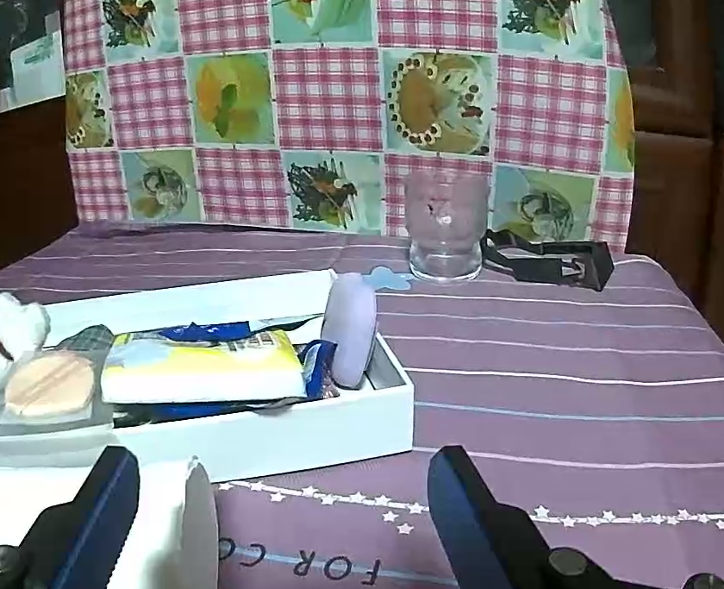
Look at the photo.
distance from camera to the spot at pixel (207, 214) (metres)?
Approximately 0.693m.
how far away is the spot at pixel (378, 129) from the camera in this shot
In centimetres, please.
The spot at pixel (378, 129) sits about 57.6cm away.
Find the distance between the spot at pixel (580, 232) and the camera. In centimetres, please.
Looks like 58.7cm.
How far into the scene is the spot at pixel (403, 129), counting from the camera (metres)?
Maybe 0.568m.
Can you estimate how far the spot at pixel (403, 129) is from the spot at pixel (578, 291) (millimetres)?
Roughly 256mm in a straight line.
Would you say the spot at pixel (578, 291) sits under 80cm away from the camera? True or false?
true
